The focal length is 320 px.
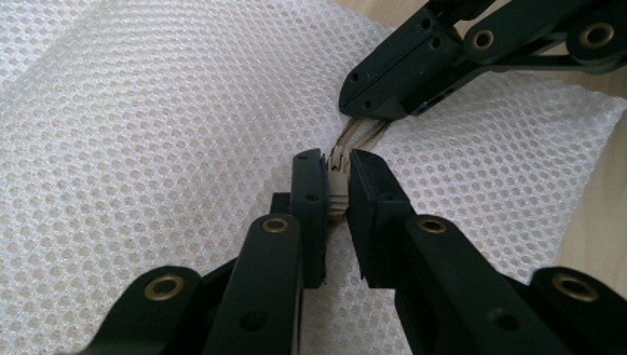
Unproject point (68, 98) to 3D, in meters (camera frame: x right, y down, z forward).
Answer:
(-0.089, -0.029, 0.116)

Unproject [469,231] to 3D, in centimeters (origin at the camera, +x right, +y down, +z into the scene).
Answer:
(5.6, 1.9, 11.5)

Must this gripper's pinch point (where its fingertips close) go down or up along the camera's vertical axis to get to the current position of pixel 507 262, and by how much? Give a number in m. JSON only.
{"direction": "down", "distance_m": 0.027}

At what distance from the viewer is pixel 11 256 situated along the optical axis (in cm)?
9.6

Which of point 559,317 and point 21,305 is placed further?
point 21,305

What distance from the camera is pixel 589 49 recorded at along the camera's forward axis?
6.7cm

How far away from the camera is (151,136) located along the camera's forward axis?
115 mm

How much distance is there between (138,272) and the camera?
101mm

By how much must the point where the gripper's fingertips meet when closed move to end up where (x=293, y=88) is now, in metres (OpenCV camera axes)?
(-0.018, -0.038, 0.017)

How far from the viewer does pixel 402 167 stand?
120 mm

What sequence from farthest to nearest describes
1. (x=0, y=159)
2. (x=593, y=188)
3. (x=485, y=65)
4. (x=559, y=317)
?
(x=593, y=188), (x=0, y=159), (x=485, y=65), (x=559, y=317)

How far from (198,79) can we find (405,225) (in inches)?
3.95

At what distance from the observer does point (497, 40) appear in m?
0.078

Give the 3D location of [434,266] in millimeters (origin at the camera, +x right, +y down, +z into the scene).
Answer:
(19, 14, 50)

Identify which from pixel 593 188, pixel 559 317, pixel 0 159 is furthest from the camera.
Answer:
pixel 593 188

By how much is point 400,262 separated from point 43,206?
111 mm

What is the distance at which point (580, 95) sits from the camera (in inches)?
5.51

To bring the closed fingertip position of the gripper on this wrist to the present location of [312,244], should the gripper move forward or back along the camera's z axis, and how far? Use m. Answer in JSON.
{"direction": "back", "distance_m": 0.043}

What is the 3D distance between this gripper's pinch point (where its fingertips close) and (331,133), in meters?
0.022

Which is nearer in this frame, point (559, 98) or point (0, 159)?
point (0, 159)

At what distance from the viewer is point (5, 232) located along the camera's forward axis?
0.325 feet

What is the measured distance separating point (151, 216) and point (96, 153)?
0.030 m

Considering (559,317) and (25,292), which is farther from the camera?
(25,292)

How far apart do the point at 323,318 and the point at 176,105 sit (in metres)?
0.092

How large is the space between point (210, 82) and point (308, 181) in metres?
0.072

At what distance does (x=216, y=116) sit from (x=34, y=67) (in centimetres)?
7.0

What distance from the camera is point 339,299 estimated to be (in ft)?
0.344
